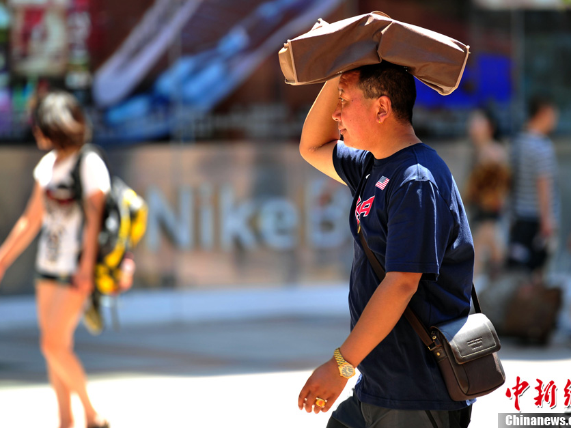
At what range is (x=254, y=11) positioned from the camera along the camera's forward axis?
20.6 metres

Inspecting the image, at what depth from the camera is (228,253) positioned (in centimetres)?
2093

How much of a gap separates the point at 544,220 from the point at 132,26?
566cm

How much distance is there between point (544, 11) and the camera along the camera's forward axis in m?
22.7

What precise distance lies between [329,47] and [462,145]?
1691cm

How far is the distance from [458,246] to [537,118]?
1186cm

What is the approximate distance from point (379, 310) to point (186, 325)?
1473cm

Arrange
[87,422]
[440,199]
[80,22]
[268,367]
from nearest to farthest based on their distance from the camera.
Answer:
1. [440,199]
2. [87,422]
3. [268,367]
4. [80,22]

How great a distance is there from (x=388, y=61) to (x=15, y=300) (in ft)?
47.4

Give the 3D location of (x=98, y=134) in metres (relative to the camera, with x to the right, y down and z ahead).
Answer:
(-2.08, -0.89, 19.91)

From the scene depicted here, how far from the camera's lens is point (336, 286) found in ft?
71.3

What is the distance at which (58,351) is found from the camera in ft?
34.1

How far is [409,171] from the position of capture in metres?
5.40

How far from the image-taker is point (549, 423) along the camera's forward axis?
6258 mm

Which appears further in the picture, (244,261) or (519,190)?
(244,261)

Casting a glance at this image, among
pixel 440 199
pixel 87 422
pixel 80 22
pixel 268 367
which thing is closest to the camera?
pixel 440 199

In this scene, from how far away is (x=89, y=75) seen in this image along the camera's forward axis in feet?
64.6

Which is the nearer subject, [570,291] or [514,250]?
[514,250]

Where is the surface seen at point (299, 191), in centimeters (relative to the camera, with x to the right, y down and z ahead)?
(17, -27, 2150)

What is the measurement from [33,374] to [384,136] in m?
9.19

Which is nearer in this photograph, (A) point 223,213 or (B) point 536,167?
(B) point 536,167

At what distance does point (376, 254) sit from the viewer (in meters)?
5.60

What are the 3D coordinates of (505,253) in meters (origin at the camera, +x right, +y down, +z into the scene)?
(2.59, 0.47, 21.15)
